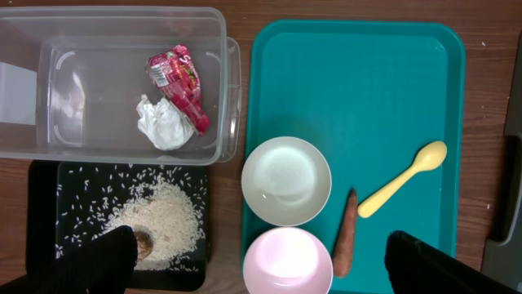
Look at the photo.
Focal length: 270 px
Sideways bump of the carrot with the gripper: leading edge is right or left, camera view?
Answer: Right.
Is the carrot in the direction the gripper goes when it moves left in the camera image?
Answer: No.
